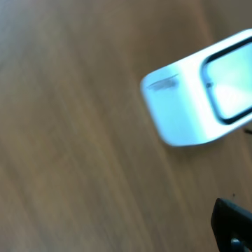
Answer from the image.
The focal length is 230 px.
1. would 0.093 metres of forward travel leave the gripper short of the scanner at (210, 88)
yep
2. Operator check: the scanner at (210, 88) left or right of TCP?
right
